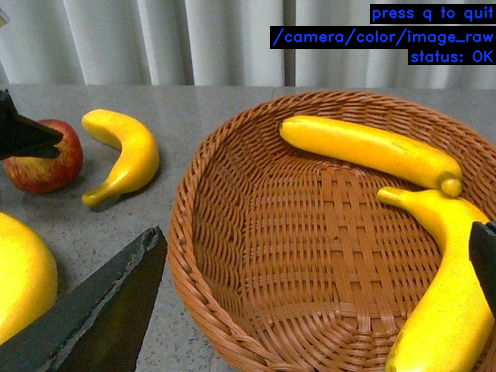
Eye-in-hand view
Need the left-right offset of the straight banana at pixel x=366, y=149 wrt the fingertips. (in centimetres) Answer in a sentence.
The lateral move that lines the hand up with the straight banana at pixel x=366, y=149 is 8.0 centimetres to the right.

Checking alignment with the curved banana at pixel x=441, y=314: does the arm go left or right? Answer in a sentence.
Compared with the jaws, the curved banana at pixel x=441, y=314 is off to the right.

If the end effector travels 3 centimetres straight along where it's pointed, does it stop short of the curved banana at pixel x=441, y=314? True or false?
true

